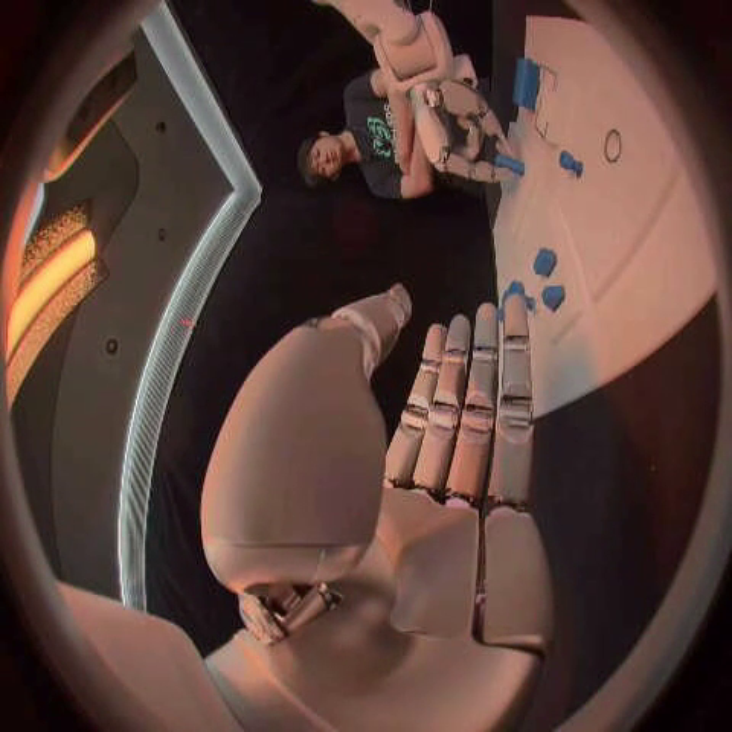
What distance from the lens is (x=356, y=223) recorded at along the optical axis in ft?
3.431

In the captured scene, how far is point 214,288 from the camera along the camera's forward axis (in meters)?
1.267

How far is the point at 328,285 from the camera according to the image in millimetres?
999

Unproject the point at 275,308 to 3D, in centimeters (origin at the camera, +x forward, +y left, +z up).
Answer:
(105.6, 51.1, 25.3)

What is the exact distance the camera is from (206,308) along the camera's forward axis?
1242 mm

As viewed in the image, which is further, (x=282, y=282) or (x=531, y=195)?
(x=282, y=282)

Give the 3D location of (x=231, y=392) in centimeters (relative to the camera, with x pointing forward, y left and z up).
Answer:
(102.4, 78.2, -12.3)

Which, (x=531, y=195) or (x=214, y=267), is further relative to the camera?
(x=214, y=267)

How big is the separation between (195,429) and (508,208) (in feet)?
5.505

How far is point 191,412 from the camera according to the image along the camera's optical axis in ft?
3.579

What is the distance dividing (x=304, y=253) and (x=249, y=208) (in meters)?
0.882

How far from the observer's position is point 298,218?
1185 millimetres

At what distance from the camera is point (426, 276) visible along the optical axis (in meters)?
0.880

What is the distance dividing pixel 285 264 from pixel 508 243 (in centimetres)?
115.1

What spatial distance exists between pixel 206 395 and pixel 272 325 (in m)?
0.610

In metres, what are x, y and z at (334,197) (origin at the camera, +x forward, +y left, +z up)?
(1.142, 0.210, 0.862)

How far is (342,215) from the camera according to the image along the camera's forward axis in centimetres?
108.5

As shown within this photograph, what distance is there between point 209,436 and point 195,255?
1071 millimetres

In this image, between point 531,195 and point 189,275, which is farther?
point 189,275

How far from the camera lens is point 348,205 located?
109.4cm

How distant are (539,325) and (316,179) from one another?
1.070 metres
